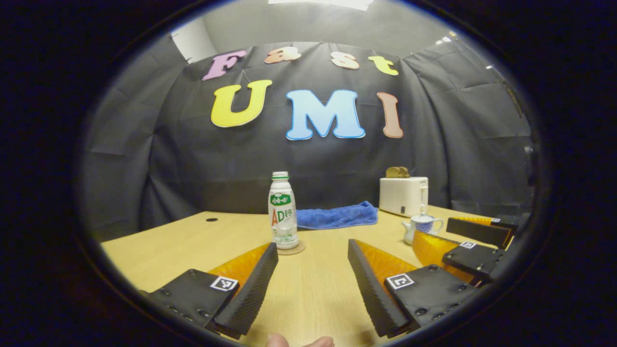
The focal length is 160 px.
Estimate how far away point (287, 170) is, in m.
0.691
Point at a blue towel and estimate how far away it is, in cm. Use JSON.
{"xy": [358, 215], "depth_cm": 54.3}
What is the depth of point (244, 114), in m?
0.662
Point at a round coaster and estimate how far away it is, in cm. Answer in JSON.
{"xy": [283, 252], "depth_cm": 33.3}
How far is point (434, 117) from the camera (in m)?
0.665
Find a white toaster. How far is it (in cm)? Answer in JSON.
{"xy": [403, 192], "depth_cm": 53.1}
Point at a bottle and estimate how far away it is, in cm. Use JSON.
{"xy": [281, 200], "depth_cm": 34.1}
